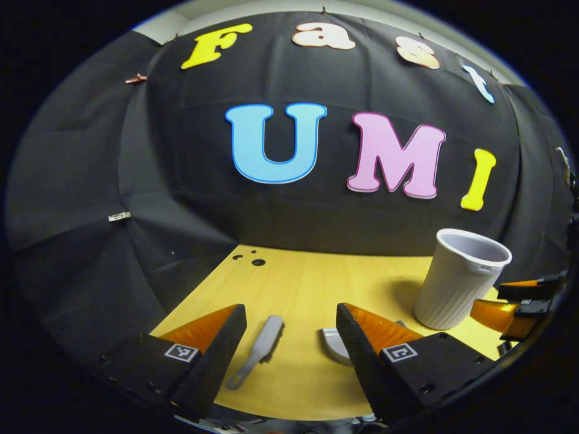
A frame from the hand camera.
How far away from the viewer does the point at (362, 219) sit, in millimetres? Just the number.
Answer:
674
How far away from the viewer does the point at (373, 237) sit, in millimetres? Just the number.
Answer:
696
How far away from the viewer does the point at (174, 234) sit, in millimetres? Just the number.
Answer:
701
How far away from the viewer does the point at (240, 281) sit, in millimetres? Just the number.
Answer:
606
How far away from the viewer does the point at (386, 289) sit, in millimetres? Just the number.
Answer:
563
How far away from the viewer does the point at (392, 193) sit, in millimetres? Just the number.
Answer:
611
